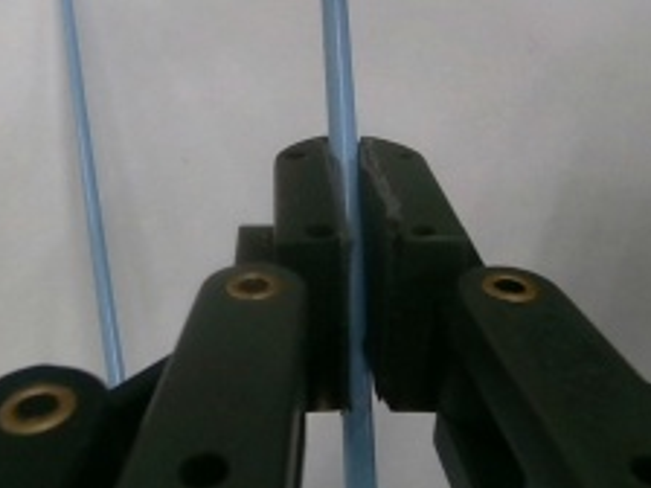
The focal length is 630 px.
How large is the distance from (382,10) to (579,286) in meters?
0.156

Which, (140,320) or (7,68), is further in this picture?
(7,68)

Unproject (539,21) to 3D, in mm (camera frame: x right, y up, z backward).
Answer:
(109, 113, -325)

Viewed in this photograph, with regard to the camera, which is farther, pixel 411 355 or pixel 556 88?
pixel 556 88

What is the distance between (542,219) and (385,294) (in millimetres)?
181

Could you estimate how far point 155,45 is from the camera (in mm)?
246

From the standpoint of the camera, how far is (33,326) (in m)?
0.172

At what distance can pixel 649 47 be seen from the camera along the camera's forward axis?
0.337 m

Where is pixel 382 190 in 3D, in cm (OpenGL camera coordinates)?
(0.8, 0.8, -9.2)

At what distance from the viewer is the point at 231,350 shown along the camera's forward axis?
63 millimetres

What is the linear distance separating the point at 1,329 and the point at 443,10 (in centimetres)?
24.5

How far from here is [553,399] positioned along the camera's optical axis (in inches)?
2.17

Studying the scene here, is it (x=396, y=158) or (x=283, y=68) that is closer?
(x=396, y=158)

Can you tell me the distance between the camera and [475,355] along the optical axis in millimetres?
67

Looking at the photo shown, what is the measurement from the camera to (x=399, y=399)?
86mm

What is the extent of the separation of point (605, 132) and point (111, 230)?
21.9 centimetres

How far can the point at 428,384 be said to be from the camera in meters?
0.086
